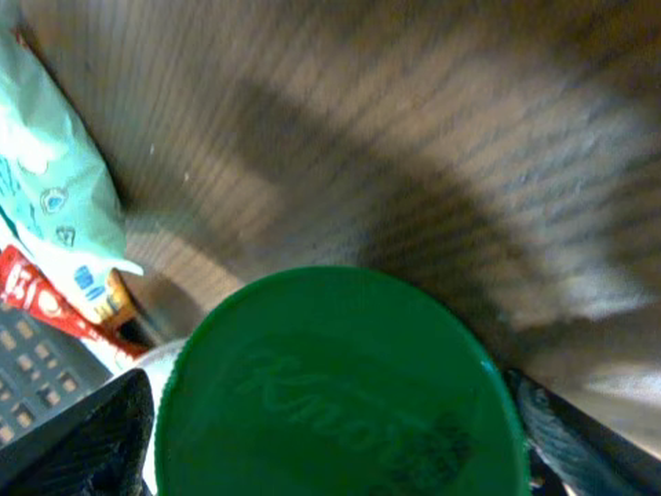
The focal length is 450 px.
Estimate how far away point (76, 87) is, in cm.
16.6
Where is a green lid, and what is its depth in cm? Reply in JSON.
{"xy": [335, 397], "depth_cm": 7.8}
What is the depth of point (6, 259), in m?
0.292
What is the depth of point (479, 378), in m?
0.080
